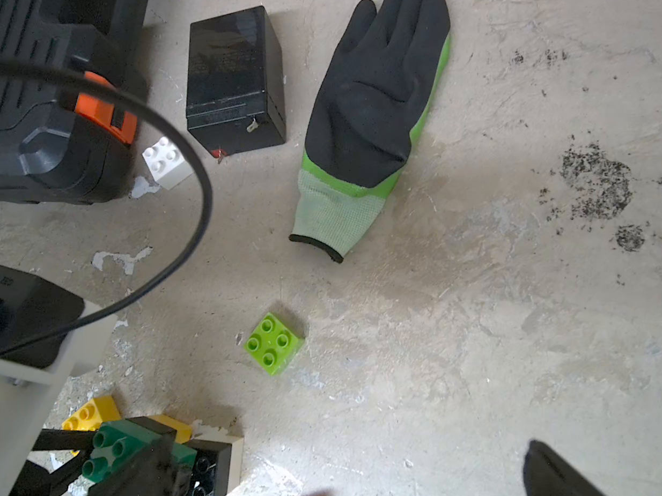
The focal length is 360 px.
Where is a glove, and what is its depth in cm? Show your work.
Pixel: (391, 54)
Edges: (318, 91), (420, 132)
Size in the image = sqrt((420 - 318)^2 + (132 - 91)^2) = 110 px
Actual size ≈ 9.5 cm
Depth = focal length * actual size / size in the image = 360 * 9.5 / 110 = 31.1 cm
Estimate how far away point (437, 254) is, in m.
0.28
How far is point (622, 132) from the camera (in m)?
0.28
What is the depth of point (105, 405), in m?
0.29
